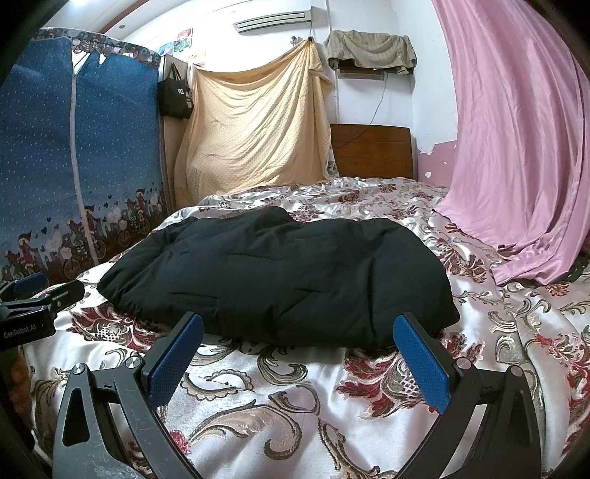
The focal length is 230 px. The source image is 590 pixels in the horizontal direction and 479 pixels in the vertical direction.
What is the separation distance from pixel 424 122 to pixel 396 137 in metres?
0.29

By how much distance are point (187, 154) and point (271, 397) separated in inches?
66.46

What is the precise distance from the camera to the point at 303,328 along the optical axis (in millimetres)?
220

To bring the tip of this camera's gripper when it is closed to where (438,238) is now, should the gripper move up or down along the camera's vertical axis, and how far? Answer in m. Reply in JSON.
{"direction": "up", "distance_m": 0.064}

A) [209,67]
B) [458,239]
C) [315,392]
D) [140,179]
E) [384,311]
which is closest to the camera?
[315,392]

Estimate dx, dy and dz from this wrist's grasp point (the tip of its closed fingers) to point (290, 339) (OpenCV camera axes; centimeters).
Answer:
(-0.7, 5.8, 9.8)

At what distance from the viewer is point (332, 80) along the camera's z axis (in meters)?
1.60

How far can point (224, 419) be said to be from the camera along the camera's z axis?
109 mm

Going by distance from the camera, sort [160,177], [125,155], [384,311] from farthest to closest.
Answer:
1. [160,177]
2. [125,155]
3. [384,311]

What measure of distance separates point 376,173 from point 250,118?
112.0 centimetres

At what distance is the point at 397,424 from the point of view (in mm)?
127

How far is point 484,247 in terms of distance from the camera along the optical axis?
45.5cm

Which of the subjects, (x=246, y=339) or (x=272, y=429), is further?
(x=246, y=339)

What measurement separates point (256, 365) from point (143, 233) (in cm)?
123.4

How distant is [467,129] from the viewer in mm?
667

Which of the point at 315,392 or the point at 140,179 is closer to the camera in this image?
the point at 315,392

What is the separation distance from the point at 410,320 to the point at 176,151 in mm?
1837

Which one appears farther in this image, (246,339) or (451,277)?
(451,277)

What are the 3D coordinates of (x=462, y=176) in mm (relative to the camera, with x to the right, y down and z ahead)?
(711, -311, 745)

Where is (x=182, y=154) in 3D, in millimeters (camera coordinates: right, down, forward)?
(-838, -696, 1423)

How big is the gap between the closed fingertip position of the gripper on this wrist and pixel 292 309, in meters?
0.10

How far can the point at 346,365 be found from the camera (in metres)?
0.21

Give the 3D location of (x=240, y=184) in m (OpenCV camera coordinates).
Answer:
(-0.363, -0.422, 1.419)

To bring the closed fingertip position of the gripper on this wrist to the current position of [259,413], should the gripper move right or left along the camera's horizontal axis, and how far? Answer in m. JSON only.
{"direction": "left", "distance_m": 0.024}

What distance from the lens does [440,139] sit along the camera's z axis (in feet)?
4.02

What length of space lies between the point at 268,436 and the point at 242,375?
0.359 feet

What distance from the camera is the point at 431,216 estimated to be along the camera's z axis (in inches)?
26.90
